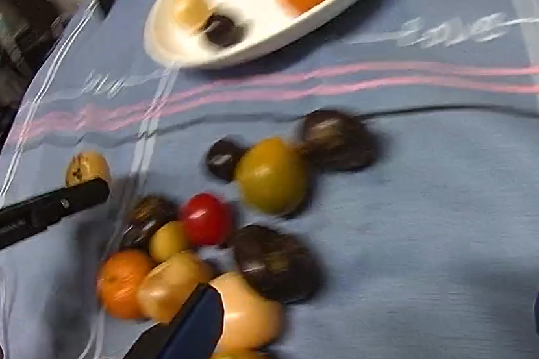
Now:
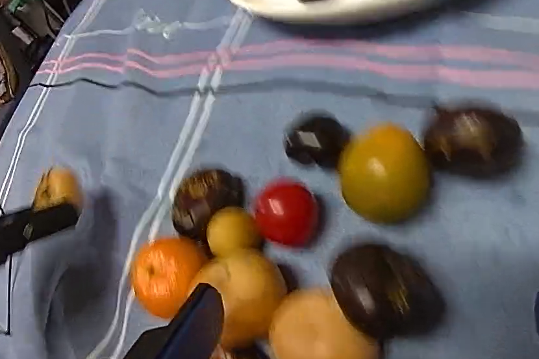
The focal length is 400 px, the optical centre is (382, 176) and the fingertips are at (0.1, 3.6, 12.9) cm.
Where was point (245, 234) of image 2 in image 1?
[180, 241]
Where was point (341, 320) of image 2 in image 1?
[248, 291]
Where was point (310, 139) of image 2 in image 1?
[222, 159]
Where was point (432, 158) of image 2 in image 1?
[308, 158]
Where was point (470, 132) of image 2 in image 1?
[321, 128]
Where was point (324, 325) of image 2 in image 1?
[235, 295]
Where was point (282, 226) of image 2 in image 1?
[203, 229]
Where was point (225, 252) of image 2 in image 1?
[166, 257]
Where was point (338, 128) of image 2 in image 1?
[240, 147]
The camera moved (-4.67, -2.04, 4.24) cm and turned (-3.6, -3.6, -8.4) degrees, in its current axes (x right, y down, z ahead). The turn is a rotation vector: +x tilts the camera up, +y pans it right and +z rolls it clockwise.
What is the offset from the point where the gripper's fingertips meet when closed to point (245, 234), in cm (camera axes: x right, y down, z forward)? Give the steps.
Same point in image 1: (180, 241)
Lens distortion: large, but it has little effect on this depth
Corrected for the turn = (180, 241) rotated by (3.6, 3.6, 8.4) degrees = (206, 187)
Shift in y = 187 - 234 = -47 px
Pixels from centre = 187 - 176 = 11 px
Depth = (focal length * move down - pixels from centre * move ahead) / shift = (400 * (-2.04) - 11 * 4.24) / (-47) = (-816 - 46.64) / (-47) = -862.64 / (-47) = 18.4 cm
Right of the camera ≈ -6.6 cm
Down from the camera ≈ 2.8 cm
From the fingertips = (right, down, depth) - fingertips = (-6.6, 2.8, 18.4) - (0.1, 3.6, 12.9) = (-6.7, -0.8, 5.5) cm
Would closing now pinch that exact spot? no
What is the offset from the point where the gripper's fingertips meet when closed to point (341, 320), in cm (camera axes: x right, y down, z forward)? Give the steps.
Same point in image 1: (248, 291)
Lens distortion: too large to triangulate
Depth ≈ 14.6 cm
Right of the camera ≈ -1.6 cm
Down from the camera ≈ 5.5 cm
From the fingertips = (right, down, depth) - fingertips = (-1.6, 5.5, 14.6) - (0.1, 3.6, 12.9) = (-1.7, 1.9, 1.7) cm
Would closing now pinch that exact spot? no
